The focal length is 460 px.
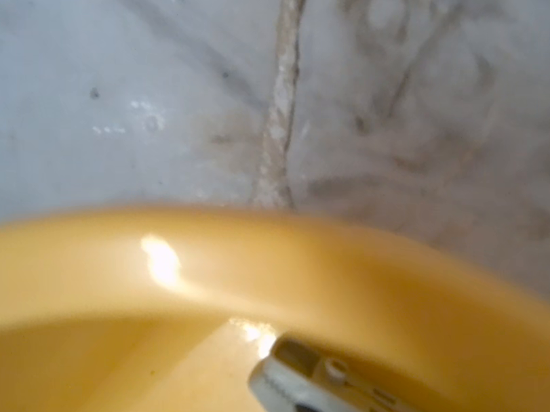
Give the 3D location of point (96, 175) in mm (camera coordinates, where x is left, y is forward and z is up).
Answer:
(35, 107, 5)

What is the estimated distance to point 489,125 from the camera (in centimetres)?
8.0

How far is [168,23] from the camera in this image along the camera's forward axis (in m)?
0.097

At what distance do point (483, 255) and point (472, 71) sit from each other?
0.032 metres

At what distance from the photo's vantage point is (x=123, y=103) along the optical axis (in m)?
0.103

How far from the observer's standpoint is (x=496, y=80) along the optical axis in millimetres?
78

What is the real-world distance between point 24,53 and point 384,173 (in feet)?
0.251

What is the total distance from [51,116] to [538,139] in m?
0.098

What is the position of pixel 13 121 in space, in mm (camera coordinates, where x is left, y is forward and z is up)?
(52, 111, 16)

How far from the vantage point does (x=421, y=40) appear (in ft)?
0.269

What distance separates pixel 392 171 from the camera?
86 mm

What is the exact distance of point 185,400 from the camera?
103mm

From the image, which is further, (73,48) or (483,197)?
(73,48)

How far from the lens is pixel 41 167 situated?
0.111 meters

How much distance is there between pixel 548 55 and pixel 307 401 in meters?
0.072

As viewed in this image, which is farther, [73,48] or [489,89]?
[73,48]

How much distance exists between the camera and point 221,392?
0.099 meters

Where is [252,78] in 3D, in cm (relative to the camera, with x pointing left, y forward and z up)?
(0.3, 9.3, 2.3)

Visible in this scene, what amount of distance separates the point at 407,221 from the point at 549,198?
27 mm

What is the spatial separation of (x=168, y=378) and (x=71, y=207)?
0.040m
